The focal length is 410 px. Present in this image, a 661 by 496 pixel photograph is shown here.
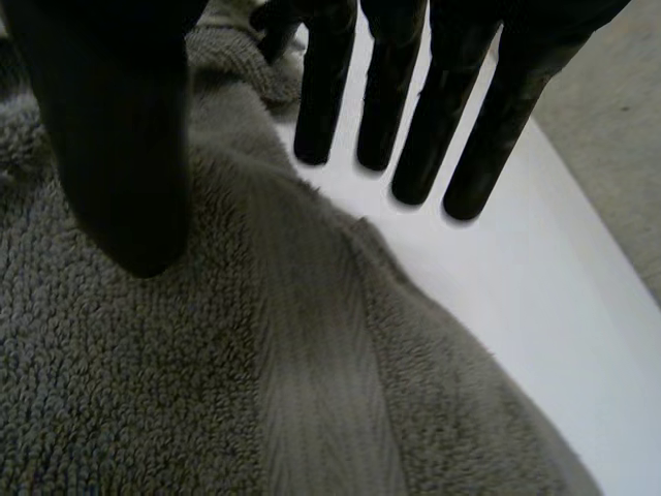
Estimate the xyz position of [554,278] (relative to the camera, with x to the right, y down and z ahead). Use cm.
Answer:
(20.3, 3.0, 36.1)

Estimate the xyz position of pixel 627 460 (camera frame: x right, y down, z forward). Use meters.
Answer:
(0.202, 0.145, 0.272)

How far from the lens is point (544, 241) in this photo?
0.397 meters

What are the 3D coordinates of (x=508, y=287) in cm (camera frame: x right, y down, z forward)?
(13.7, 3.3, 30.6)

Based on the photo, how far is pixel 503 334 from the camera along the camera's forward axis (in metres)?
0.269

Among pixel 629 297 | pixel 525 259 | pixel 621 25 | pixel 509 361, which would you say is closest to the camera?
pixel 509 361

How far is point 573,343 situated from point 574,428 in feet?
0.262

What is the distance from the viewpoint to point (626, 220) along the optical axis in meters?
0.535

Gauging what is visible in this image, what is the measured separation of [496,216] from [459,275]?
0.119 m

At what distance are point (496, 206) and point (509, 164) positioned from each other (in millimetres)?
121

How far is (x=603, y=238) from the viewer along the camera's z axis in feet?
1.701

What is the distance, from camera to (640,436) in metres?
0.300

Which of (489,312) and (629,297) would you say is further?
(629,297)

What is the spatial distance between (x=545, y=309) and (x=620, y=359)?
0.098 m

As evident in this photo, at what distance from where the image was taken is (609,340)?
357 millimetres

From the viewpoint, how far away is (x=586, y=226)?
0.504m

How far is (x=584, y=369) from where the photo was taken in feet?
0.994

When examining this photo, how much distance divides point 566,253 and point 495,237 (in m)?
0.126

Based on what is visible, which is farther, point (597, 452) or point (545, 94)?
point (545, 94)

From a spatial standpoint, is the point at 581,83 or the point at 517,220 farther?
the point at 581,83

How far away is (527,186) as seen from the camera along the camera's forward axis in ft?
1.519

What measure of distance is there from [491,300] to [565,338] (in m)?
0.084

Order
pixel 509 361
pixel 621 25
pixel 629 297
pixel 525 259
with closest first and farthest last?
pixel 509 361 → pixel 525 259 → pixel 629 297 → pixel 621 25
